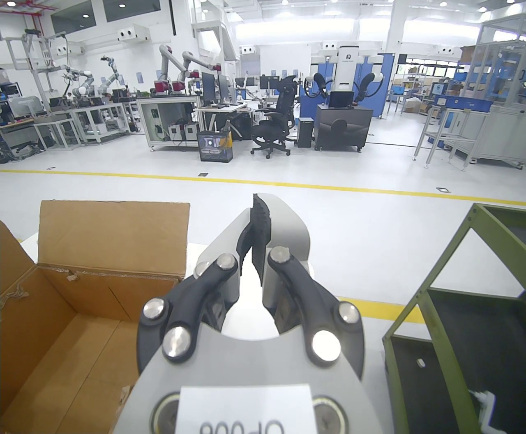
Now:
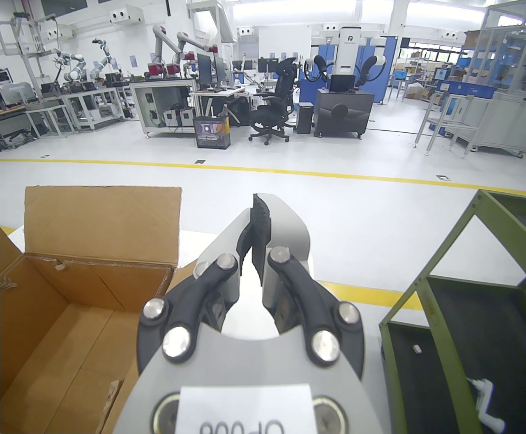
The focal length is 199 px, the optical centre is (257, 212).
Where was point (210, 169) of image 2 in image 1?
[213, 182]
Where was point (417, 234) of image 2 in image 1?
[418, 246]
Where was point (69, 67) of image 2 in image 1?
[77, 82]
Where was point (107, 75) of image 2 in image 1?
[114, 91]
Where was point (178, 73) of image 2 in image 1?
[183, 90]
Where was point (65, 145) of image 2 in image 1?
[71, 157]
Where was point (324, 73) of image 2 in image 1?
[324, 90]
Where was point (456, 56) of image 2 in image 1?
[453, 70]
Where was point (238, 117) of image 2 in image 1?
[240, 131]
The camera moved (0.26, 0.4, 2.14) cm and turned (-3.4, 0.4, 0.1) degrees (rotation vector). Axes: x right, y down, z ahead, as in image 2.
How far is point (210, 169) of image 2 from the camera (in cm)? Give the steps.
In image 1: (213, 182)
Lens distortion: small
With the camera's turn undone = (213, 182) rotated by (3.4, -0.4, -0.1) degrees = (211, 170)
Shift in x = 211 - 210 = 1 px, too small to triangulate
Depth ≈ 234.7 cm
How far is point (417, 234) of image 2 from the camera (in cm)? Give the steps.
In image 1: (418, 246)
Lens distortion: too large to triangulate
Depth ≈ 143.4 cm
